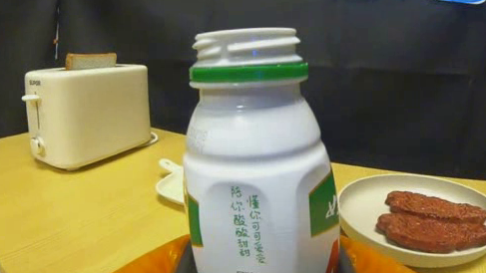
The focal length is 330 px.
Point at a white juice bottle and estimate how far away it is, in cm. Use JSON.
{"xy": [260, 208], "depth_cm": 8.7}
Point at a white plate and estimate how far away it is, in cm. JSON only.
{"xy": [360, 203], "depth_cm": 35.4}
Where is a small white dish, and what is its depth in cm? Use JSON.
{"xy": [171, 183], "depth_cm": 41.0}
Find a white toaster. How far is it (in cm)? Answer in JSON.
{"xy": [86, 114], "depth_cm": 45.9}
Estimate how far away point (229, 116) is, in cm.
8.9
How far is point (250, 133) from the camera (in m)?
0.087
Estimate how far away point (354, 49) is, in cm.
62.2
